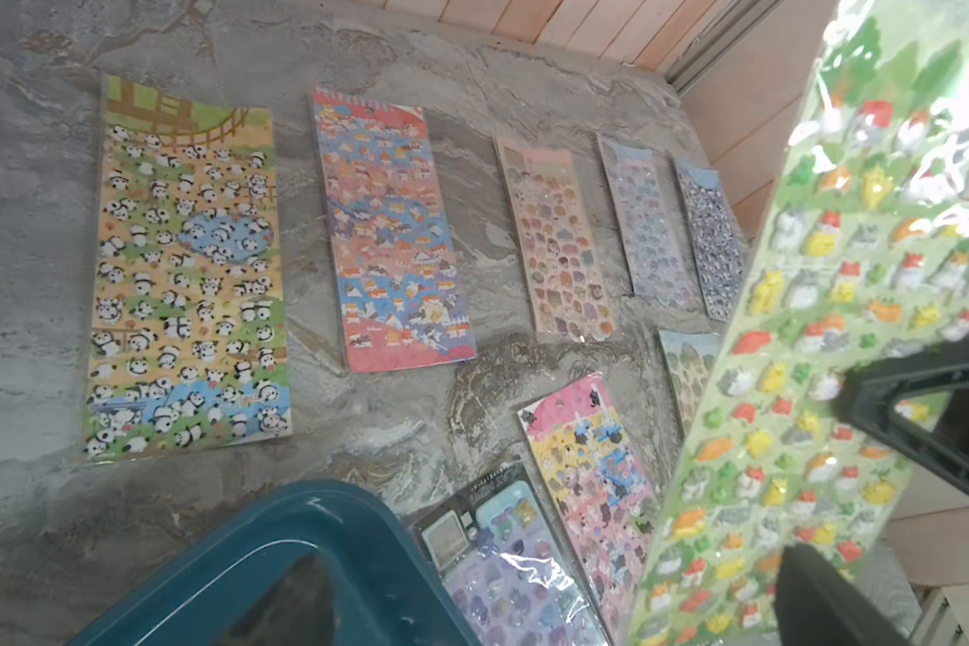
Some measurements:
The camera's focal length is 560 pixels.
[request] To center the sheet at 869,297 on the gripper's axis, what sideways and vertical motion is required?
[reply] Right: 0.079 metres / up: 0.016 metres
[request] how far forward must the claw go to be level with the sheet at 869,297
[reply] 0.059 metres
